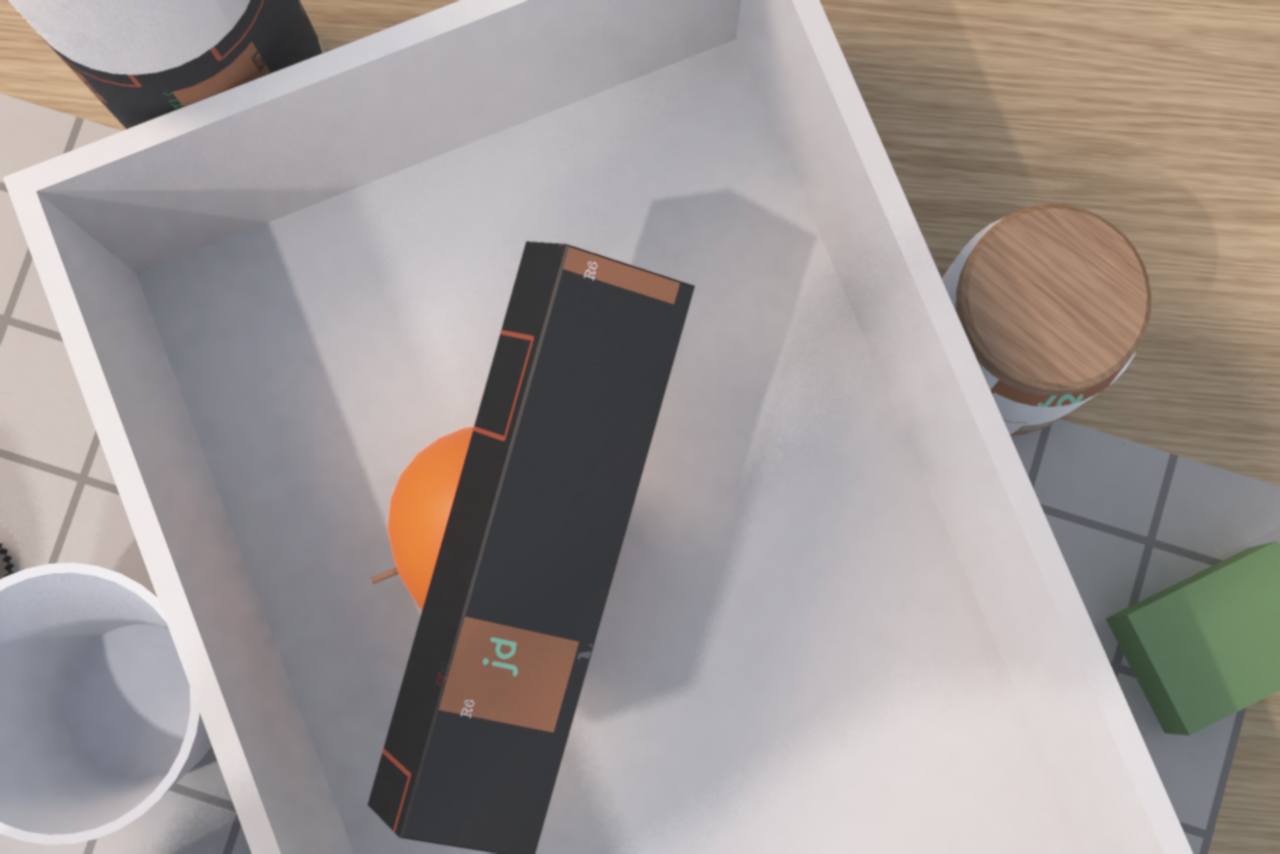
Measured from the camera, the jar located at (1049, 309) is 24 inches away.
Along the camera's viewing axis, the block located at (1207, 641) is 26 inches out.
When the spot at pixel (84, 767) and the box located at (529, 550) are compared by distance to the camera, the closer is the box located at (529, 550).
